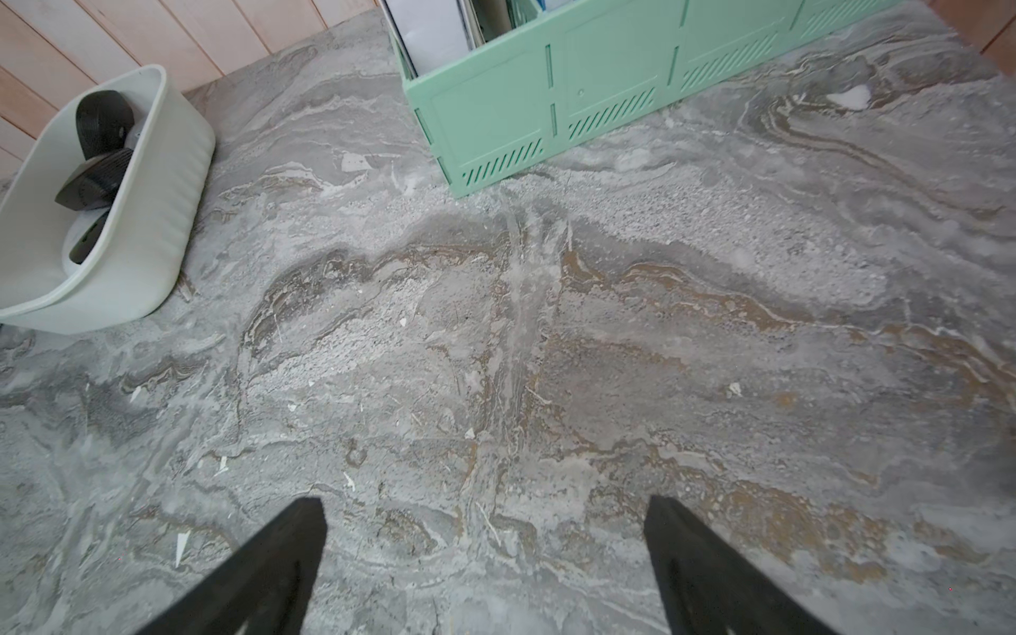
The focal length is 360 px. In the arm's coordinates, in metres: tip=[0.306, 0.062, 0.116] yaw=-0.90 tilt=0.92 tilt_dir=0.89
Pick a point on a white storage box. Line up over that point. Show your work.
White storage box: pixel (121, 283)
Going straight down, the gripper lands at: (544, 501)
Offset right in the image ~ -0.325 m
Offset up in the image ~ 0.143 m
Image right, in the arm's axes = (cos(yaw), sin(yaw)) = (cos(-0.90), sin(-0.90)) = (0.622, -0.783)
Image up, in the arm's axes = (-sin(yaw), cos(yaw)) = (0.783, 0.622)
Move = offset right * image right + offset up * image up = -0.325 * (0.622, -0.783) + 0.143 * (0.783, 0.622) = (-0.090, 0.343) m
Goal = tip + move = (0.306, 0.062) + (-0.090, 0.343) = (0.216, 0.405) m
Distance to move = sqrt((-0.090)**2 + 0.343**2) = 0.355 m
Lined up already (within 0.02 m)? 0.355 >= 0.02, so no
